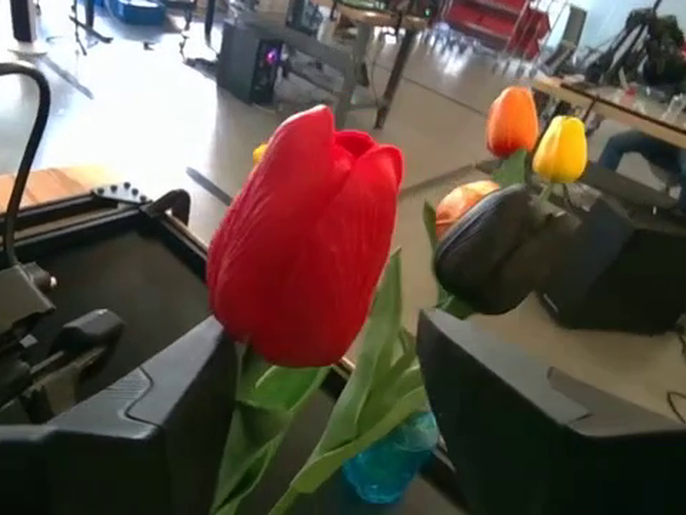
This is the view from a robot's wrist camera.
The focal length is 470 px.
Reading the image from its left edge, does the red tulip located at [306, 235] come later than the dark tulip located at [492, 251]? no
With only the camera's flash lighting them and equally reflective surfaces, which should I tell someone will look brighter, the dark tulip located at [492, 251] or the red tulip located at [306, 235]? the red tulip
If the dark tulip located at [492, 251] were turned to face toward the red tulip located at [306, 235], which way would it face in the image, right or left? left
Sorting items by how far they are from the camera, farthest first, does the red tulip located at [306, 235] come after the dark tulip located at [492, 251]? yes
